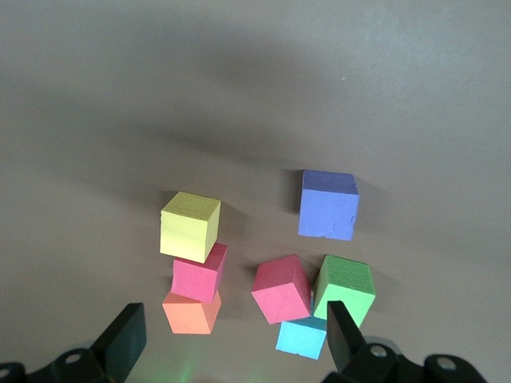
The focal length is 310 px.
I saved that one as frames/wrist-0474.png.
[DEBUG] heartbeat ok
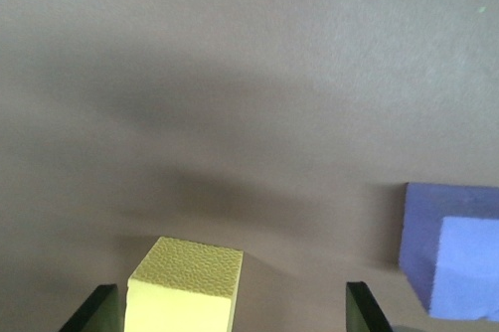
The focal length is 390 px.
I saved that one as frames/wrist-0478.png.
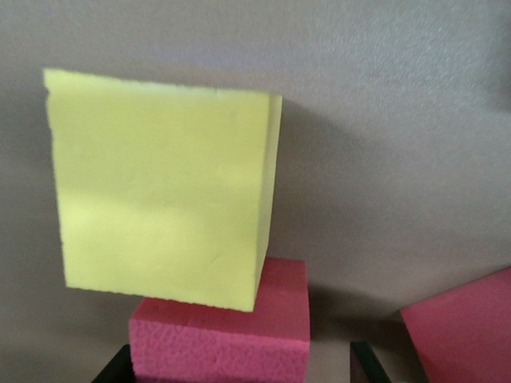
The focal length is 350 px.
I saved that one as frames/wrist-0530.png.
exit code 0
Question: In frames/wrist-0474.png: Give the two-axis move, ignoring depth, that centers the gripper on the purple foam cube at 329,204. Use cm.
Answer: right: 8.9 cm, up: 2.8 cm

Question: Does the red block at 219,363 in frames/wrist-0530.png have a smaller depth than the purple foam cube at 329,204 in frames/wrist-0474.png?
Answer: yes

